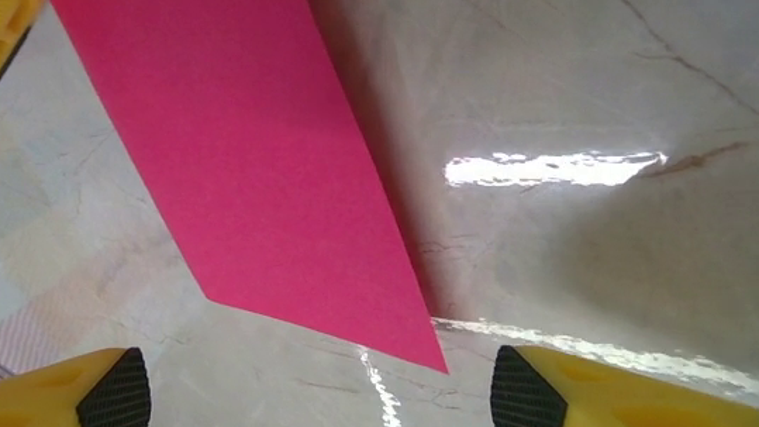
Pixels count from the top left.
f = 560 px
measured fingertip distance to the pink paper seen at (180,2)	8 cm.
